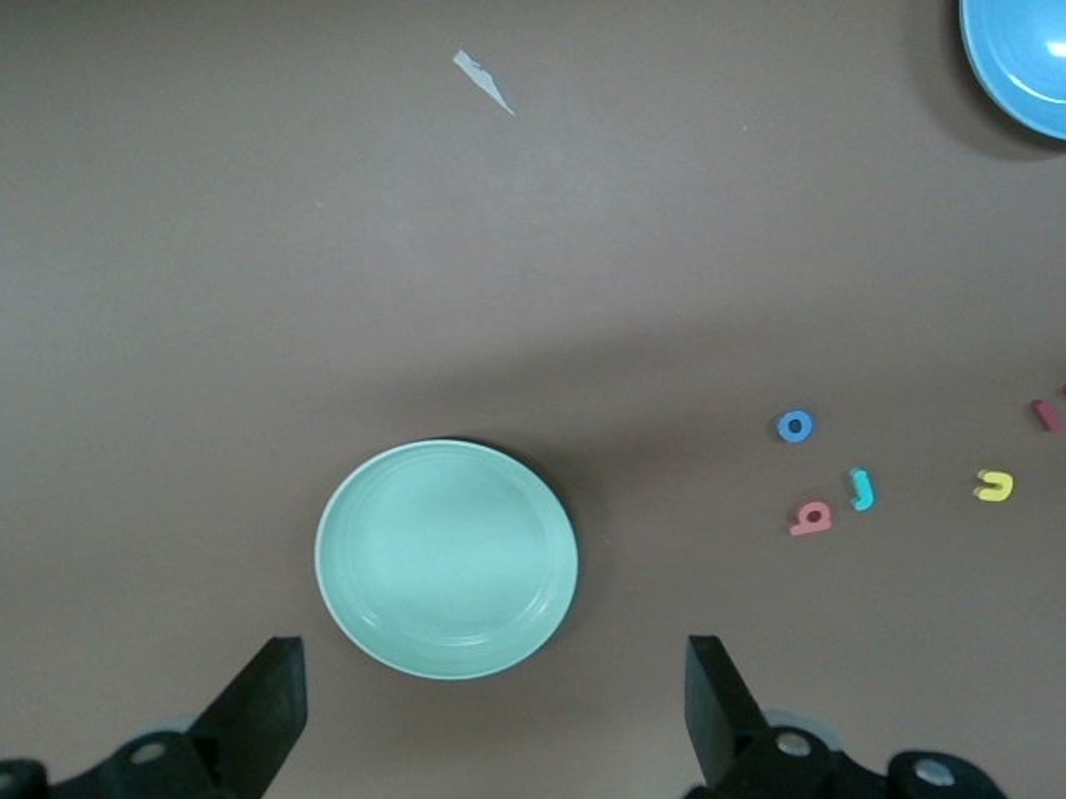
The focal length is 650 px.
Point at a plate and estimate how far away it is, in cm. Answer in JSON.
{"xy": [445, 548], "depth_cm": 50.7}
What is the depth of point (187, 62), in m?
0.43
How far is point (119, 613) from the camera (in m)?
0.52
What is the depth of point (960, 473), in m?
0.50
